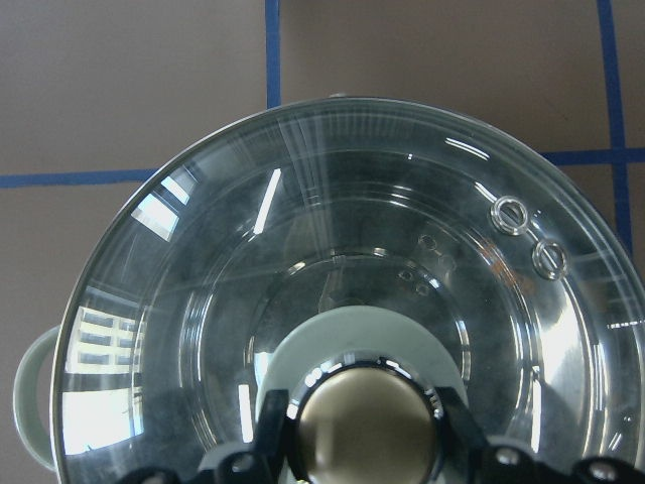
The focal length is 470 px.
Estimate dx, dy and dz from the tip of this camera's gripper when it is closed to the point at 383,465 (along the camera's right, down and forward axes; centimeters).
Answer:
(0.5, 0.3, -3.0)

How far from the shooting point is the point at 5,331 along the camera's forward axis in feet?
1.087

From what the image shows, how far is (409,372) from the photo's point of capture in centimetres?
13.7

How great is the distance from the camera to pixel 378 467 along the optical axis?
13.0cm

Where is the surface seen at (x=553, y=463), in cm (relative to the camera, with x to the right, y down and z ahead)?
(9.6, 9.5, 19.7)

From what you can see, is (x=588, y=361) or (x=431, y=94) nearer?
(x=588, y=361)

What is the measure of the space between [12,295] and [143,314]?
19.8 cm

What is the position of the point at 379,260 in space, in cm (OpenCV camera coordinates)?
(2.4, 1.0, 21.9)

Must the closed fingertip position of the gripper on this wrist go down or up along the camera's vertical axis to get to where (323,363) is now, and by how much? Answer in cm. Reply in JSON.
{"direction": "up", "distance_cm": 2.2}

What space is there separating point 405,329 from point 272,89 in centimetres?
23.3

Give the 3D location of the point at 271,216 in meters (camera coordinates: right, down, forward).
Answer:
(-0.026, -0.010, 0.214)

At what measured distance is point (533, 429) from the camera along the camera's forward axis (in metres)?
0.203

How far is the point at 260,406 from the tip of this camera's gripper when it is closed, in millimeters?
34

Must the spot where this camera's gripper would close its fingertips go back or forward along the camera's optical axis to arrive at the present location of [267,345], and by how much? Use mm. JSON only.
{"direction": "forward", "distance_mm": 54}

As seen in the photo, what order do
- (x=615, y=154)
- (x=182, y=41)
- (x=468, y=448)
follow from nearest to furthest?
(x=468, y=448), (x=615, y=154), (x=182, y=41)

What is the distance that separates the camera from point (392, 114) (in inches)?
7.75

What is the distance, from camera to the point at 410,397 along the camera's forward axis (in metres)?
0.132

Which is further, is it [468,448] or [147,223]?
[147,223]

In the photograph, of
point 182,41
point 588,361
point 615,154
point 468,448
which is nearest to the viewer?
point 468,448

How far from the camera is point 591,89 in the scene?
1.060ft

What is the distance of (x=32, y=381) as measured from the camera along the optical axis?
0.209m

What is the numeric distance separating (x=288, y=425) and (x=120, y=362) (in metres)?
0.097

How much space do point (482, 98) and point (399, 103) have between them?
0.159 metres

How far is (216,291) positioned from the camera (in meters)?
0.214

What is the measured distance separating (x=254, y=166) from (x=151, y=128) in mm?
170

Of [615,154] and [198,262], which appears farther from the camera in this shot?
[615,154]

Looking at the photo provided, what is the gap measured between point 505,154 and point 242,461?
0.498 feet
